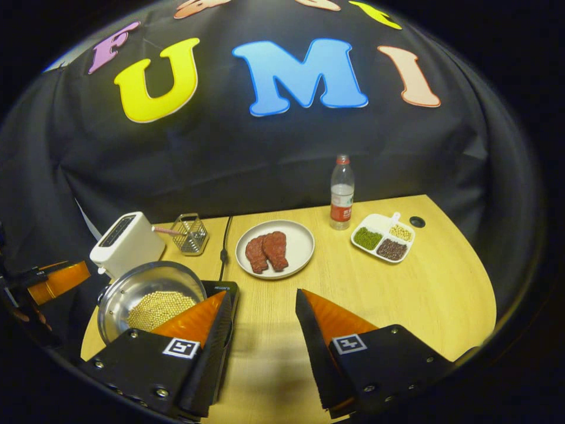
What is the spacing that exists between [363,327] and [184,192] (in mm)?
626

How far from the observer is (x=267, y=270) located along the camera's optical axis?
443 mm

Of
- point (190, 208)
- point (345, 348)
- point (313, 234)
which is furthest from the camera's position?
point (190, 208)

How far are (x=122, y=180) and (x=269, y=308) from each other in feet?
2.150

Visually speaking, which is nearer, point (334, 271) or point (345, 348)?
point (345, 348)

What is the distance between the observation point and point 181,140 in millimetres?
459

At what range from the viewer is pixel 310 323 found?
4.31 inches

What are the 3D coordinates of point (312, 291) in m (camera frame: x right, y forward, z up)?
(0.070, 0.378, -0.192)

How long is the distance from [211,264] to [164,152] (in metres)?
0.399

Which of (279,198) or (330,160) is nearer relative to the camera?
(330,160)

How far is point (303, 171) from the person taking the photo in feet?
1.832

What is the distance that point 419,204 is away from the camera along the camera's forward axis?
56.4 cm

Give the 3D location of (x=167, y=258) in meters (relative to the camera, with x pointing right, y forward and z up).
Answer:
(-0.337, 0.480, -0.158)

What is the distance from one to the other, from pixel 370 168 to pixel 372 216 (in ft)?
0.550

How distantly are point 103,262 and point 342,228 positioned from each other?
0.604 m

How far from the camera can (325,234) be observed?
1.742 feet

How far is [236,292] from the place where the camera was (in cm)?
34.1

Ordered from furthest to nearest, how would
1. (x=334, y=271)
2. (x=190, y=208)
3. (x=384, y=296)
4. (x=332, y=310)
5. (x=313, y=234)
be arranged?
(x=190, y=208) → (x=313, y=234) → (x=334, y=271) → (x=384, y=296) → (x=332, y=310)

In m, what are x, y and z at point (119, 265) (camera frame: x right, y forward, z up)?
(-0.355, 0.295, -0.134)

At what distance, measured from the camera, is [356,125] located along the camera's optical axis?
1.522 feet

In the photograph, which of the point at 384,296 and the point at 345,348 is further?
the point at 384,296

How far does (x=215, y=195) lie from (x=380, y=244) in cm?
51.5

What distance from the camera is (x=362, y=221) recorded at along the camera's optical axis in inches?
21.69
